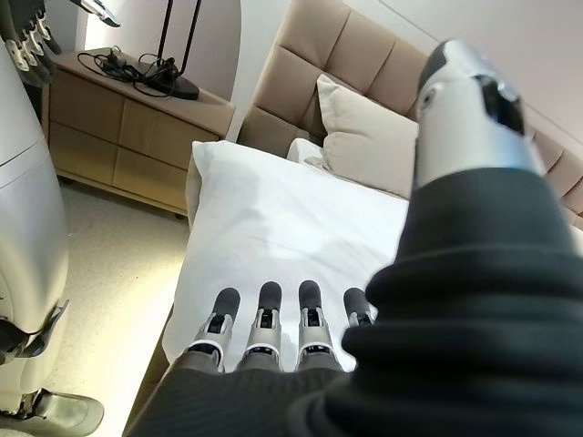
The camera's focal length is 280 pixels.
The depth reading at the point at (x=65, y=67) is 64.6 centimeters.
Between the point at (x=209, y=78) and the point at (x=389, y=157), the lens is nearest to the point at (x=389, y=157).
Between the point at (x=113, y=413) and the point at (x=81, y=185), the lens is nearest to the point at (x=113, y=413).
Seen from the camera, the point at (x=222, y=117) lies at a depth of 85.6 centimeters.
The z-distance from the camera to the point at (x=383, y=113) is 92.9 centimeters.
